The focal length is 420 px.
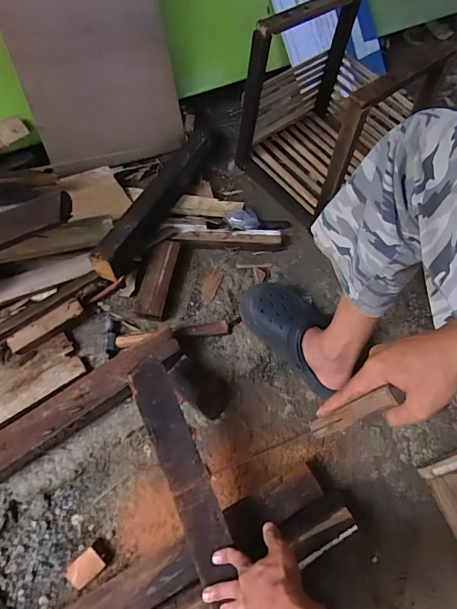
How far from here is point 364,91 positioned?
668 mm

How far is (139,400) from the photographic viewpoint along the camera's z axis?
663 millimetres

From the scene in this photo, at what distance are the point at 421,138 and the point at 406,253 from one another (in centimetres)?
15.6

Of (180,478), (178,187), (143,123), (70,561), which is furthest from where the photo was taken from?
(143,123)

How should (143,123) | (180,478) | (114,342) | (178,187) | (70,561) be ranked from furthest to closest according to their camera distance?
(143,123) > (178,187) > (114,342) > (70,561) > (180,478)

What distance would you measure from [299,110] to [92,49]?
52.1 centimetres

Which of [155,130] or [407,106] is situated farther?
[155,130]

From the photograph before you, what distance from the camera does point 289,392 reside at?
841 mm

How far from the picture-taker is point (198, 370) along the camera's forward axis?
818mm

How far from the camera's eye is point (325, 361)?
745 mm

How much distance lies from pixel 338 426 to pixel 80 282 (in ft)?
2.02

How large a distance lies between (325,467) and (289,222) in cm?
55.0

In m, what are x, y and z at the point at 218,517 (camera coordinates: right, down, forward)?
(-0.011, 0.299, 0.625)

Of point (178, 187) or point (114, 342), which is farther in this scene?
point (178, 187)

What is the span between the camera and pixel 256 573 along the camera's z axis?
51.5 cm

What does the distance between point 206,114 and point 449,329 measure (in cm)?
95.6

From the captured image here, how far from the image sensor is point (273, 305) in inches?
32.31

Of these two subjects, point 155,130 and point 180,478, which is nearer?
point 180,478

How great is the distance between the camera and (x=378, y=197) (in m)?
0.55

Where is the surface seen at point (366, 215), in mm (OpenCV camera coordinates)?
(196, -127, 570)

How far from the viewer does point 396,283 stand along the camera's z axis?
1.985 ft

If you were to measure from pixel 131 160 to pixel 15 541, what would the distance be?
0.81m

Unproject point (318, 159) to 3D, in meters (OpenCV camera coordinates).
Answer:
(0.241, -0.389, 1.071)
